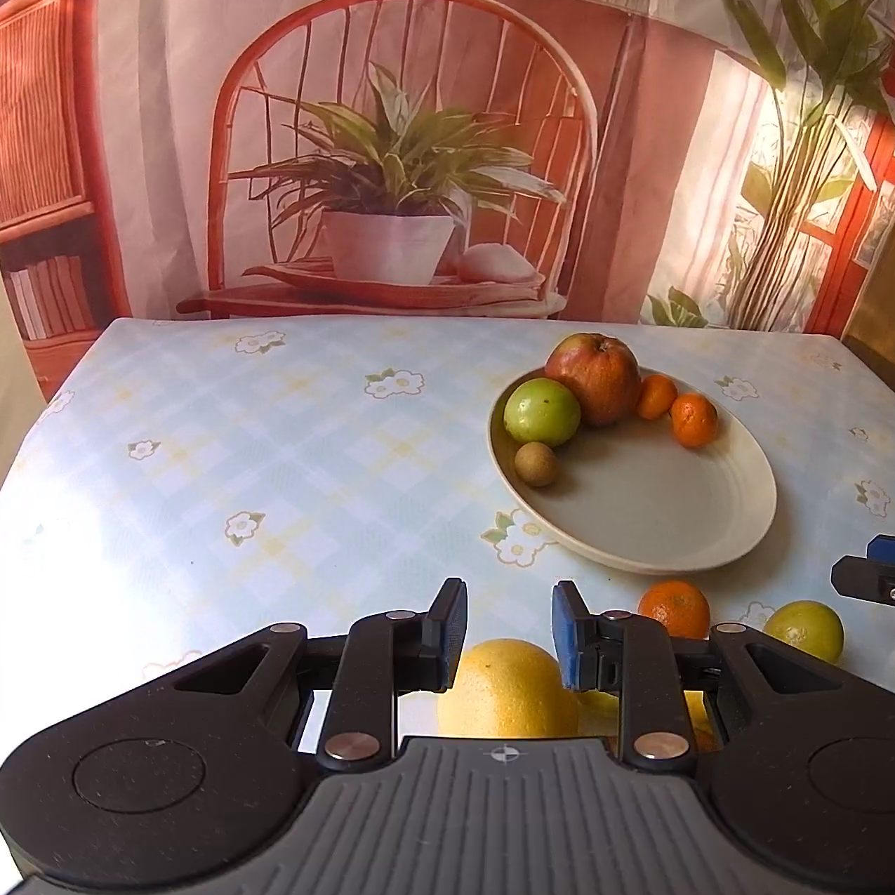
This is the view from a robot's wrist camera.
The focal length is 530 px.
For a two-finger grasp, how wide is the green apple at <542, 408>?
4.8 cm
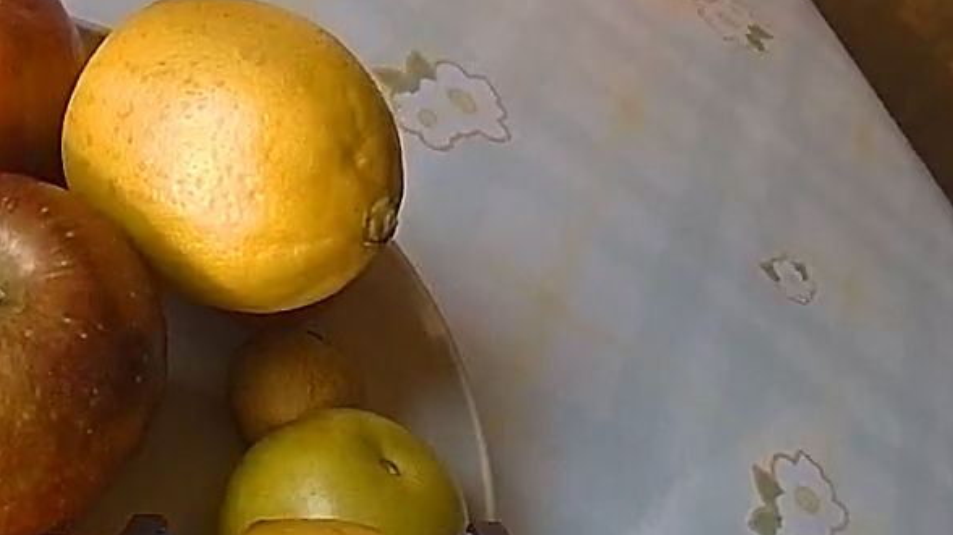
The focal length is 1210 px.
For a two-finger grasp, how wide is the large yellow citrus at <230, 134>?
6.0 cm
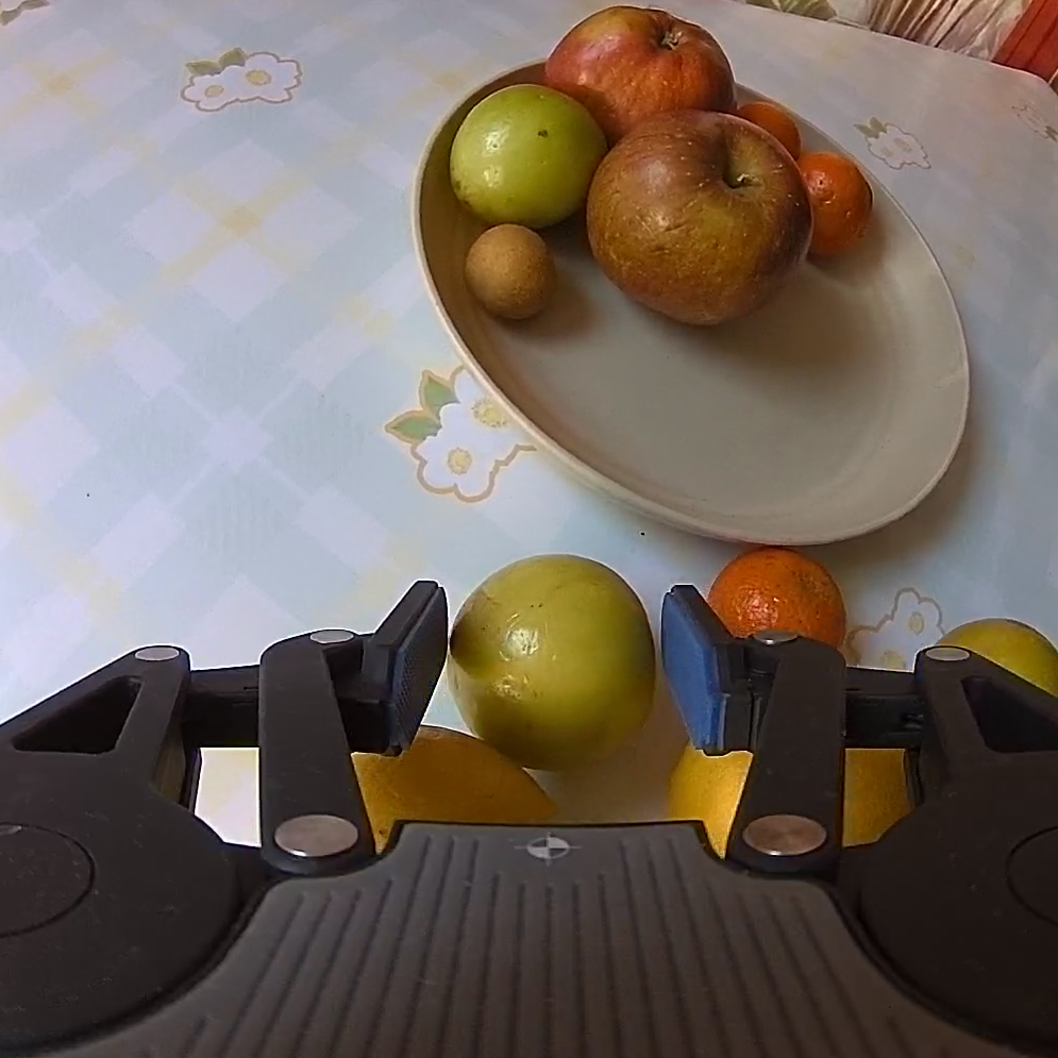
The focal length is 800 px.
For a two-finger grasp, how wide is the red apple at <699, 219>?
6.0 cm
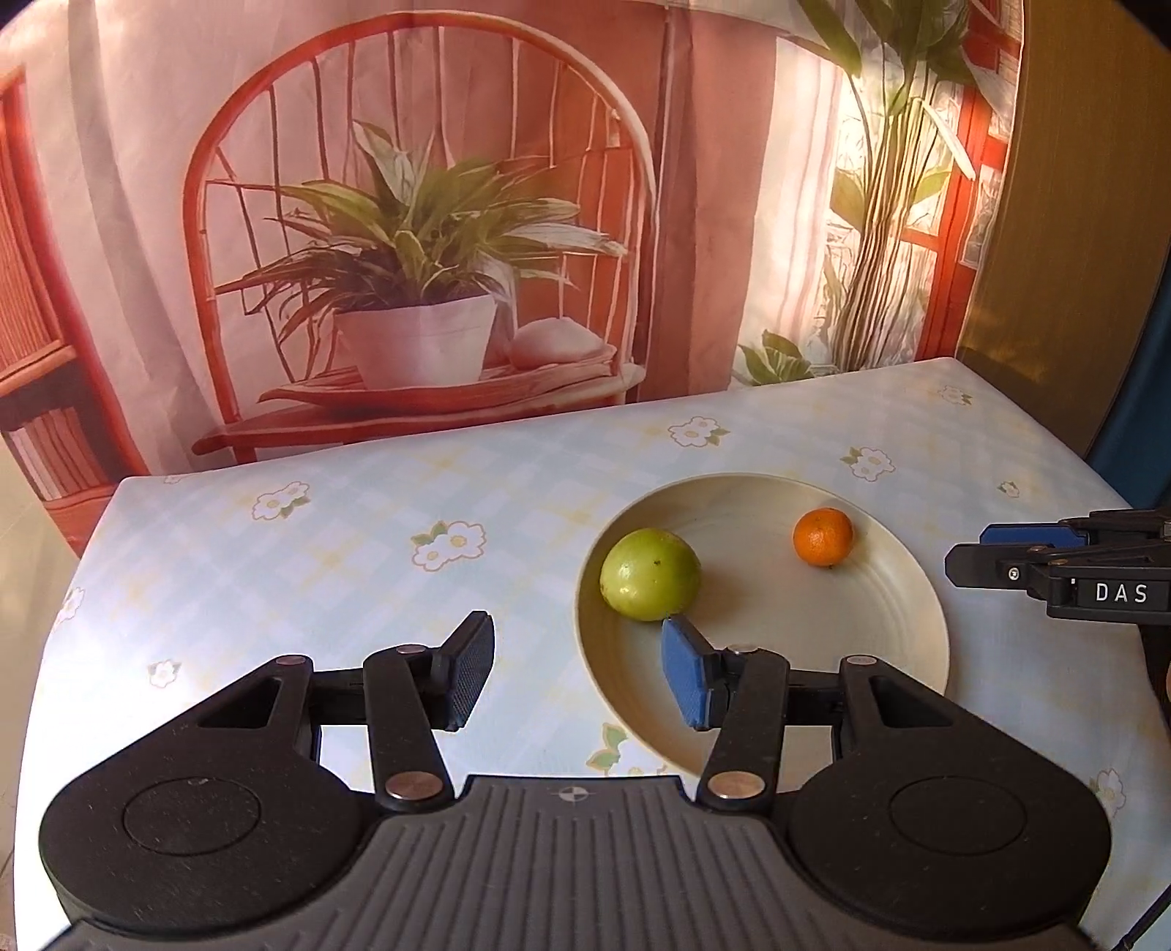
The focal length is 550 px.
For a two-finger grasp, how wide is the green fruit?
4.7 cm
